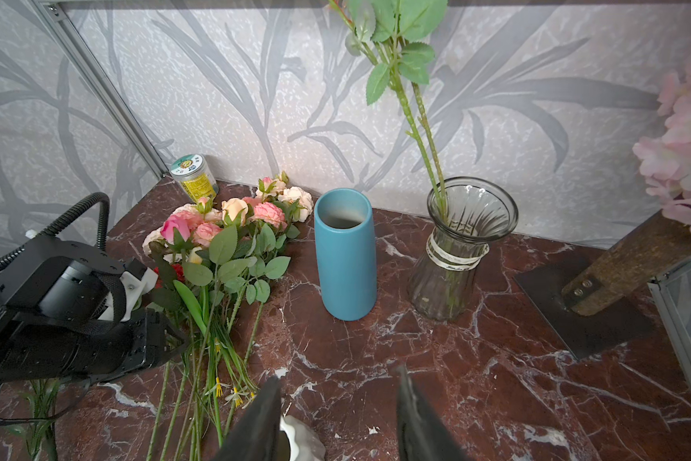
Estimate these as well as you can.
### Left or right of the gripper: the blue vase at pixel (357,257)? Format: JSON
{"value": "right"}

